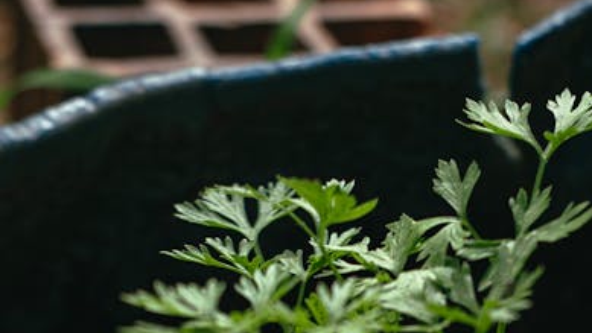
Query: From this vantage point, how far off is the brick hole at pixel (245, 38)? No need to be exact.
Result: 40 inches
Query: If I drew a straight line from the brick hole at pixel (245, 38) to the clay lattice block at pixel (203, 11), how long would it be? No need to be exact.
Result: 1 inch
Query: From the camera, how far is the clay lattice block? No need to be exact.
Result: 40 inches
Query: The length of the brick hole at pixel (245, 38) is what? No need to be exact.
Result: 2 inches
